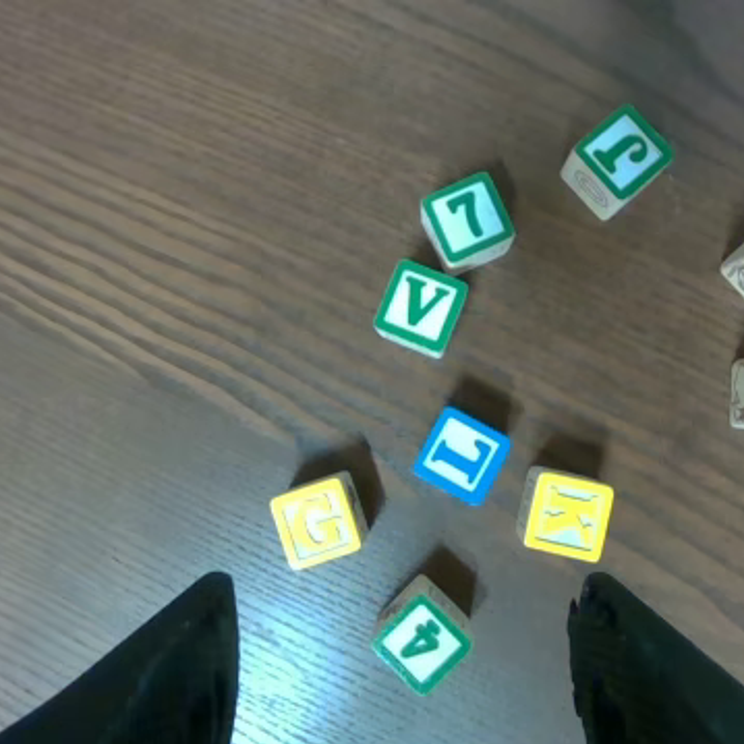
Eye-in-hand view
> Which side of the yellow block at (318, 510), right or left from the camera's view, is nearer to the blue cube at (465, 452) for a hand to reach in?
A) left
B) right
B
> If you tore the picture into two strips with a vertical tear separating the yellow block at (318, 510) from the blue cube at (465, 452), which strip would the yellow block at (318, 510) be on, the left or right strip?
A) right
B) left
B
